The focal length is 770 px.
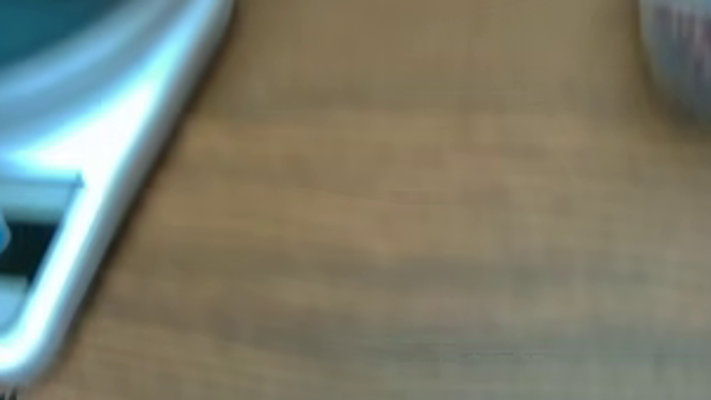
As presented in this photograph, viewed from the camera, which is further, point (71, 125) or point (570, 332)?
point (71, 125)

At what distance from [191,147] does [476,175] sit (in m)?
0.104

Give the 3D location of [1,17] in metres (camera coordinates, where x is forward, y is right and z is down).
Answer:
(0.236, -0.108, -0.056)

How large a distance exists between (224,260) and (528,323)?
3.77 inches

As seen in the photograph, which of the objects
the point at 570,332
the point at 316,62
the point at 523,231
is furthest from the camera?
the point at 316,62

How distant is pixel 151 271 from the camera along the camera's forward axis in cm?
24.5

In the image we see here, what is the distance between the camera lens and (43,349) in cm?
22.4

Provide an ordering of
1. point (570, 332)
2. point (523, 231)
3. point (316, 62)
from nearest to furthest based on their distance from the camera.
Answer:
point (570, 332), point (523, 231), point (316, 62)

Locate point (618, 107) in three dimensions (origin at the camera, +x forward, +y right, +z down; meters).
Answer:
(0.245, 0.086, -0.031)

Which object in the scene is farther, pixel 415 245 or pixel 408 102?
pixel 408 102

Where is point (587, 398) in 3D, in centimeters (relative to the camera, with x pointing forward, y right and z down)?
(18.9, 5.8, 4.9)

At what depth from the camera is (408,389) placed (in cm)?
20.2

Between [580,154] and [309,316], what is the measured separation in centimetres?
9.7

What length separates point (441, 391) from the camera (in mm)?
199

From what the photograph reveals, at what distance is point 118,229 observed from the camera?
0.853 feet

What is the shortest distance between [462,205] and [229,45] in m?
0.130

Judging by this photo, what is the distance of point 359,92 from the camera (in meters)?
0.277

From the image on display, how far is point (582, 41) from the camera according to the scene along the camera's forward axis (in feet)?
0.880

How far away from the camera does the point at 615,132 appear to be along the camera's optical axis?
239 millimetres

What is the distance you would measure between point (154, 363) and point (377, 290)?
6.7 centimetres

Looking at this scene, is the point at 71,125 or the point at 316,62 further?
the point at 316,62

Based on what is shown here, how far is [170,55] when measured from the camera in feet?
0.918

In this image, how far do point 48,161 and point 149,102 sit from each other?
3.8 centimetres
